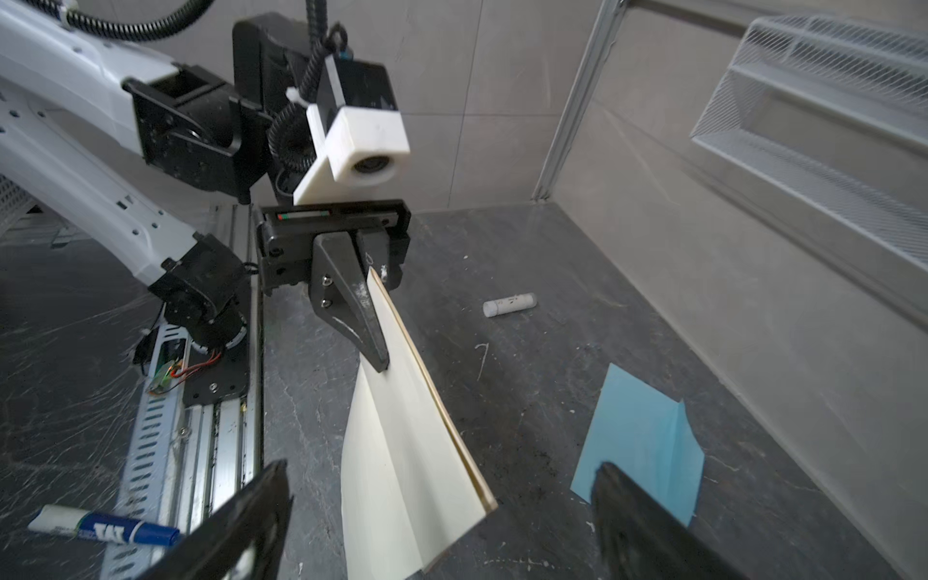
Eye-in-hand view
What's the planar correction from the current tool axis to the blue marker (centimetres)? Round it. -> 36 cm to the left / 23 cm down
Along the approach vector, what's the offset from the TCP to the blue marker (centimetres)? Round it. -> roughly 12 cm
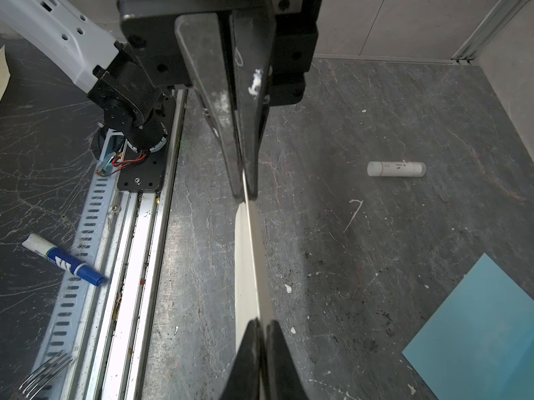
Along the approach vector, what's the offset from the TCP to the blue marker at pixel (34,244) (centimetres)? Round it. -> roughly 21 cm
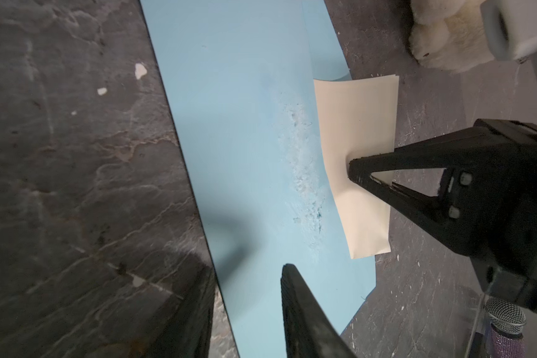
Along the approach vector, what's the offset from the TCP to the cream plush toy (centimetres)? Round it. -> roughly 22 cm
